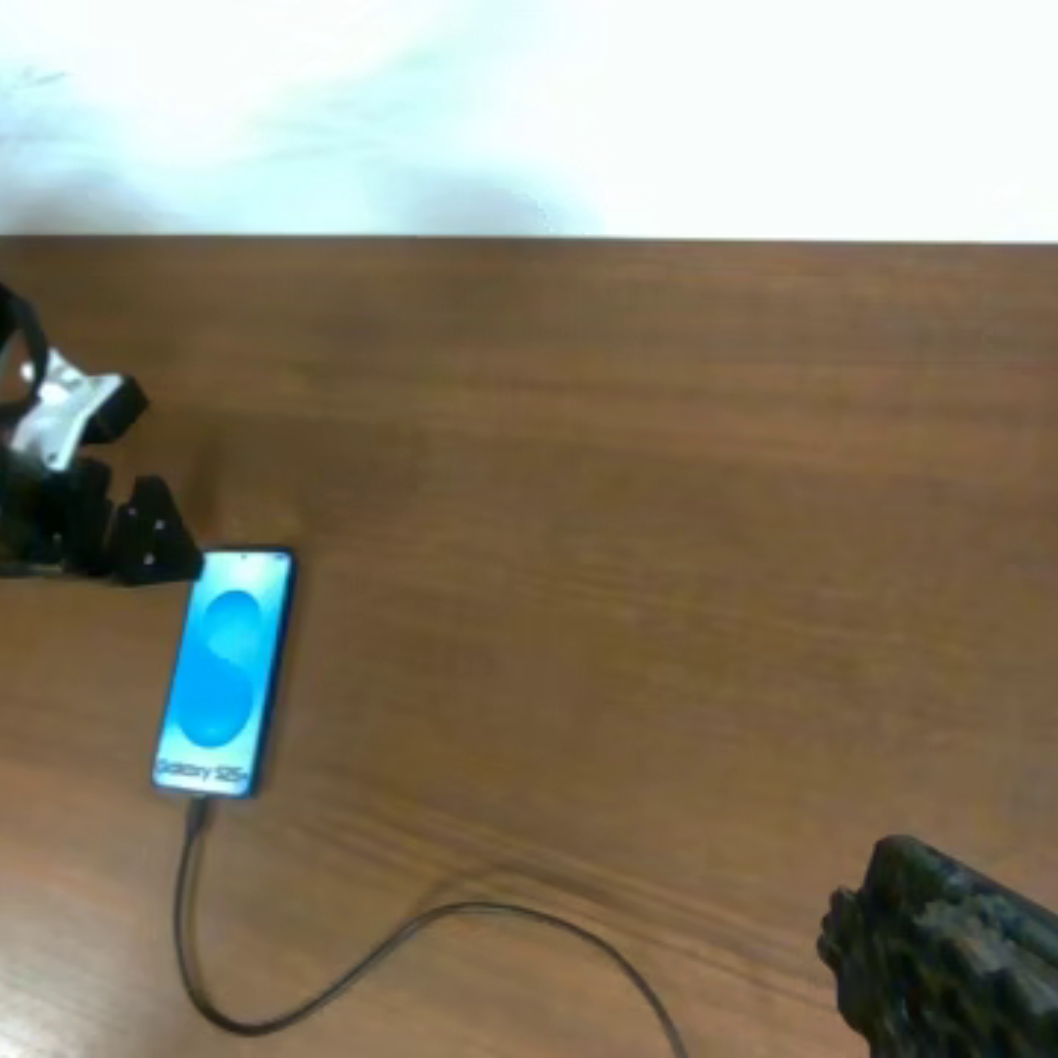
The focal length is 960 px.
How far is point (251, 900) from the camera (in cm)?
55.9
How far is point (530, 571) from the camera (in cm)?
56.9
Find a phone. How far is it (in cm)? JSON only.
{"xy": [224, 680], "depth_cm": 60.8}
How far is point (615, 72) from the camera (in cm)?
49.9
